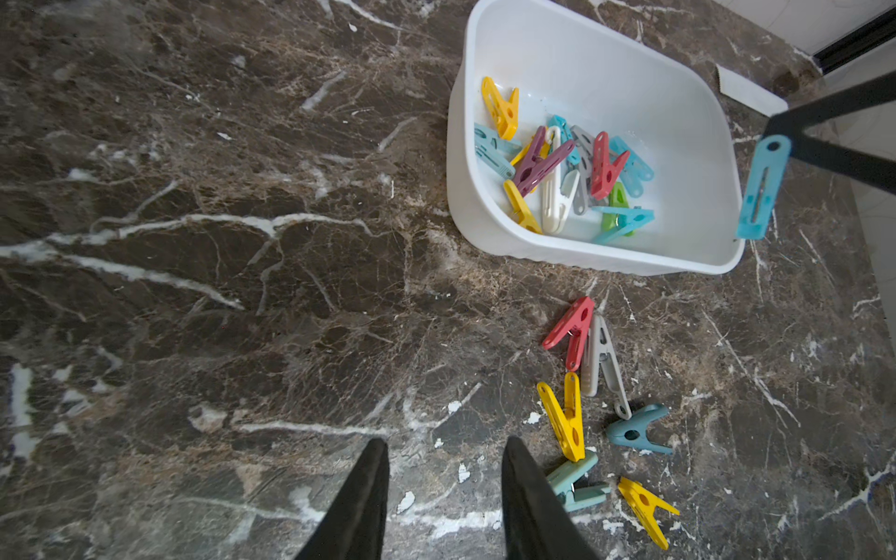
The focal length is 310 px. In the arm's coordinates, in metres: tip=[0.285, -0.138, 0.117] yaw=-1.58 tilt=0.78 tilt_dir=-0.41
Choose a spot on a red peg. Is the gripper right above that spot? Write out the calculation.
Red peg: at (574, 325)
Going straight down, the gripper lands at: (381, 408)
Gap right in the image ~ 0.143 m
Gap up in the image ~ 0.050 m
Image right, in the arm's axes = (cos(yaw), sin(yaw)) = (cos(-1.58), sin(-1.58)) = (-0.009, -1.000)
Image up, in the arm's axes = (-sin(yaw), cos(yaw)) = (1.000, -0.009)
Move = gap right * image right + gap up * image up = 0.143 * (-0.009, -1.000) + 0.050 * (1.000, -0.009) = (0.049, -0.143) m
Target = tip + move = (0.285, -0.138) + (0.049, -0.143) = (0.334, -0.281) m
Length of the move = sqrt(0.049**2 + (-0.143)**2) = 0.151 m
Lined up (within 0.02 m)? 0.151 >= 0.02, so no
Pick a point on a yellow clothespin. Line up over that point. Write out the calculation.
Yellow clothespin: at (642, 500)
Going straight down, the gripper lands at: (381, 408)
Gap right in the image ~ 0.201 m
Gap up in the image ~ -0.071 m
Image right, in the arm's axes = (cos(yaw), sin(yaw)) = (cos(-1.58), sin(-1.58)) = (-0.009, -1.000)
Image up, in the arm's axes = (-sin(yaw), cos(yaw)) = (1.000, -0.009)
Move = gap right * image right + gap up * image up = 0.201 * (-0.009, -1.000) + (-0.071) * (1.000, -0.009) = (-0.073, -0.200) m
Target = tip + move = (0.285, -0.138) + (-0.073, -0.200) = (0.212, -0.338) m
Length of the move = sqrt((-0.073)**2 + (-0.200)**2) = 0.213 m
Lined up before moving (within 0.02 m)? 0.213 >= 0.02, so no
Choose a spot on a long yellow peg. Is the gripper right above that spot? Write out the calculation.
Long yellow peg: at (505, 109)
Going straight down, the gripper lands at: (381, 408)
Gap right in the image ~ 0.079 m
Gap up in the image ~ 0.199 m
Image right, in the arm's axes = (cos(yaw), sin(yaw)) = (cos(-1.58), sin(-1.58)) = (-0.009, -1.000)
Image up, in the arm's axes = (-sin(yaw), cos(yaw)) = (1.000, -0.009)
Move = gap right * image right + gap up * image up = 0.079 * (-0.009, -1.000) + 0.199 * (1.000, -0.009) = (0.198, -0.081) m
Target = tip + move = (0.285, -0.138) + (0.198, -0.081) = (0.483, -0.219) m
Length of the move = sqrt(0.198**2 + (-0.081)**2) = 0.214 m
Lined up (within 0.02 m)? 0.214 >= 0.02, so no
